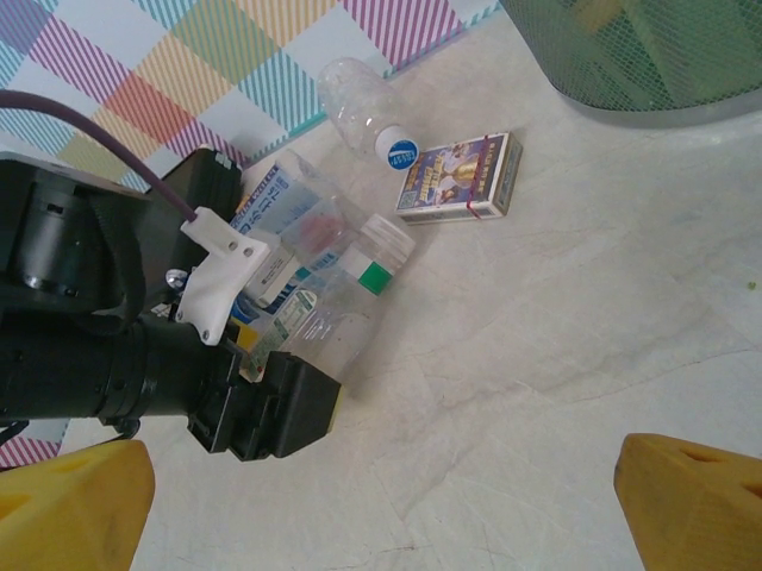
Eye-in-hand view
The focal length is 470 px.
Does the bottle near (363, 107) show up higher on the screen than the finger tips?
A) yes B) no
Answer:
A)
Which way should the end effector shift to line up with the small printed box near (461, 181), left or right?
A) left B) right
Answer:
B)
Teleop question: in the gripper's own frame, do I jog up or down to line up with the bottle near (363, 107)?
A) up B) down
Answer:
A)
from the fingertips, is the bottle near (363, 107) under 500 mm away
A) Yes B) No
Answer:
A)
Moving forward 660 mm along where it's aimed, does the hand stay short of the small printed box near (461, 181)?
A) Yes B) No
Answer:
B)
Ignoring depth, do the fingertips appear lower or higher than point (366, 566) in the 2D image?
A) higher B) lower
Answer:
A)
